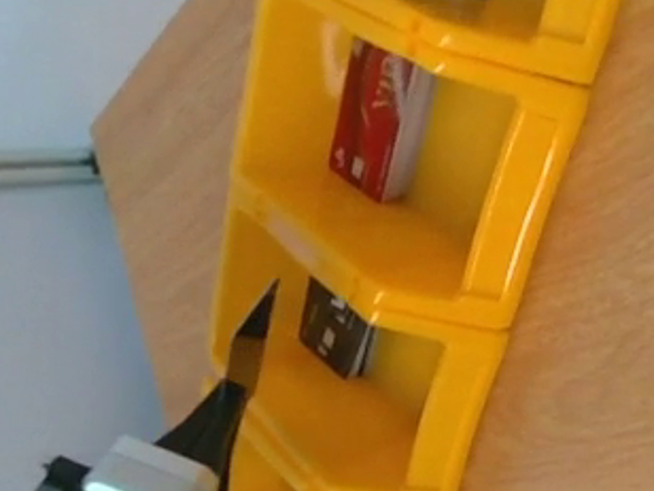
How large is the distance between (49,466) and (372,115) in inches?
9.85

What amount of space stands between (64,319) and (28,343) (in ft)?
0.14

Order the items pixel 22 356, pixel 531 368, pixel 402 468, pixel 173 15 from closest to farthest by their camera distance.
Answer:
1. pixel 531 368
2. pixel 402 468
3. pixel 173 15
4. pixel 22 356

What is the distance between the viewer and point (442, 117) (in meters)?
0.45

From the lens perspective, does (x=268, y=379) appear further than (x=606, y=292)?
Yes

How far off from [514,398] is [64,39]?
18.11 inches

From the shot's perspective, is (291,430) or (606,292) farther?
(291,430)

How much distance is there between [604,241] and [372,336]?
0.595 feet

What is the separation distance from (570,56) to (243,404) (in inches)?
8.58

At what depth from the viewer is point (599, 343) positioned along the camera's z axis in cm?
38.1

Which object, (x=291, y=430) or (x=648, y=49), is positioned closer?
(x=648, y=49)

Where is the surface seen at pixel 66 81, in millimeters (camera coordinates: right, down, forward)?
(-218, -137, 749)

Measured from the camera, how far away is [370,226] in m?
0.45

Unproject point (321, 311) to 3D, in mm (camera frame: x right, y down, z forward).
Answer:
(-2, 42, 530)

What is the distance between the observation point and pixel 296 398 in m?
0.50

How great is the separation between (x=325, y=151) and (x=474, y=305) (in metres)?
0.16

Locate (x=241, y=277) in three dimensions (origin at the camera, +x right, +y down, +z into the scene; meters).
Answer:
(-0.050, 0.020, 0.512)

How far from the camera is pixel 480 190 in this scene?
43.0cm

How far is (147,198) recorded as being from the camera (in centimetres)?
76.1

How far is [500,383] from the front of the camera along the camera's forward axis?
0.44m

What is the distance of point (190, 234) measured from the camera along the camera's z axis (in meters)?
0.70

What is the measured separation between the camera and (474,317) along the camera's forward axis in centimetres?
38.6

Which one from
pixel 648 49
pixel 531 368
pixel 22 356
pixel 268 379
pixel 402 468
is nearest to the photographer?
pixel 648 49
